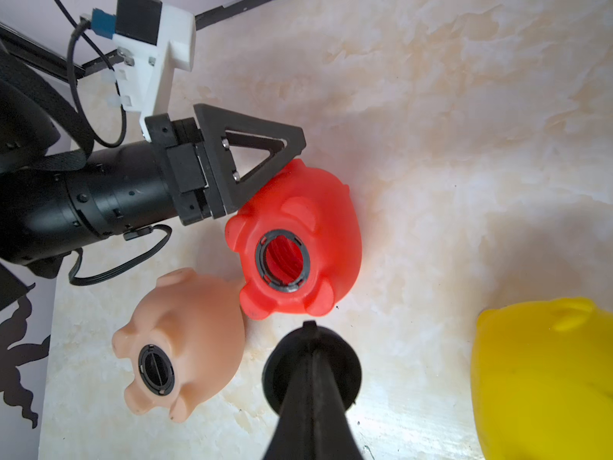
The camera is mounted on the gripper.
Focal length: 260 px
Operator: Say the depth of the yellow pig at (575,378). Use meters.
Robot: 0.119 meters
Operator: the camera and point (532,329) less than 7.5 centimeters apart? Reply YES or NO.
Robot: NO
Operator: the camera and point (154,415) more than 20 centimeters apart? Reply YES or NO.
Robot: YES
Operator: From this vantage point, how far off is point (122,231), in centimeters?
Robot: 18.6 centimeters
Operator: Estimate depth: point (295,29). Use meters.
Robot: 0.305 meters
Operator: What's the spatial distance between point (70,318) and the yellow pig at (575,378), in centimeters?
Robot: 64.1 centimeters
